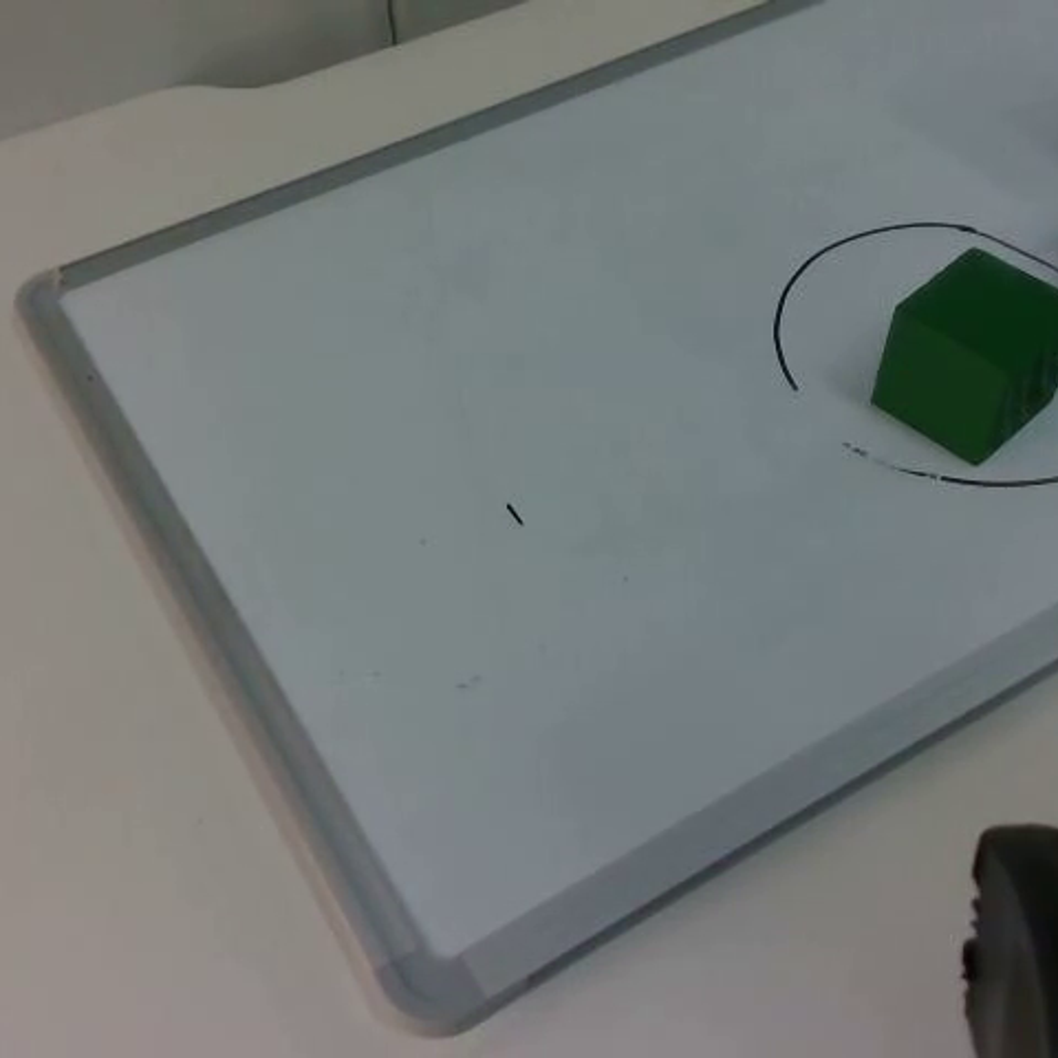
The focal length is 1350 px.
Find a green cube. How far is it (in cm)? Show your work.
Pixel: (977, 353)
Edges: (926, 436), (1020, 271)
Size in pixels = sqrt((1020 - 926)**2 + (436 - 271)**2) = 190 px
True size ~ 6.8 cm
Distance from the camera = focal length * true size / size in pixels = 1350 * 6.8 / 190 = 48.3 cm
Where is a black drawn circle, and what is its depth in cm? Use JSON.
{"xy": [783, 331], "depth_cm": 56.4}
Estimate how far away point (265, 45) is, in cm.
72.6
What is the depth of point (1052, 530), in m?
0.491
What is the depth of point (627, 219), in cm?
61.6
